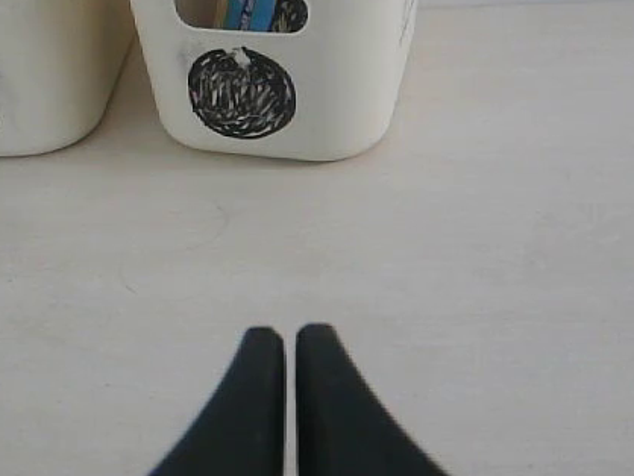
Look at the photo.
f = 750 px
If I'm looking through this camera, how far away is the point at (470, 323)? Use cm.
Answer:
about 36.4 centimetres
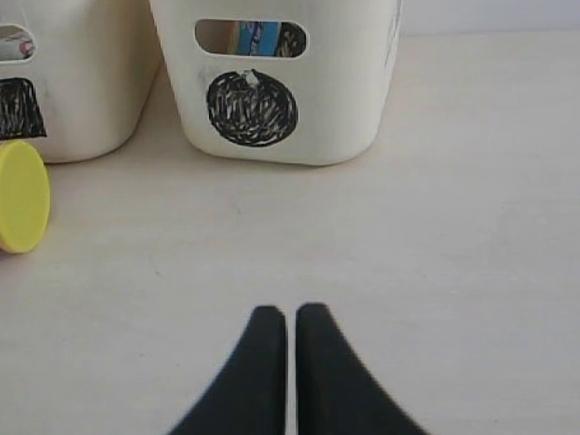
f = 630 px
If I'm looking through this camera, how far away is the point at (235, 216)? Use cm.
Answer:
about 43.0 centimetres
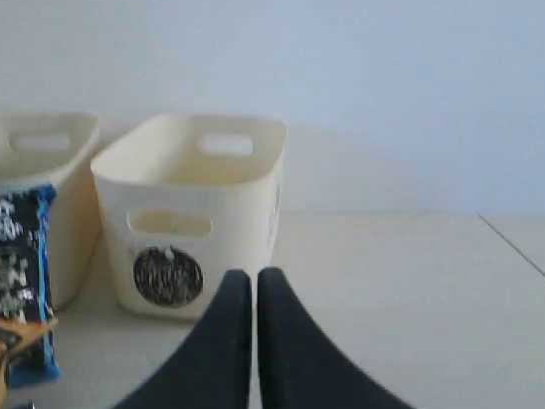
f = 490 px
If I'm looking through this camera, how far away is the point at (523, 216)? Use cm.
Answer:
about 73.3 centimetres
